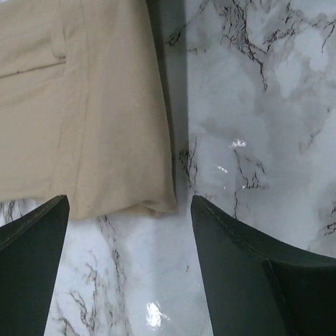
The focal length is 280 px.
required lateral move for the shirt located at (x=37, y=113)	left
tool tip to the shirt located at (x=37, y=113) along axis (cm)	13.4
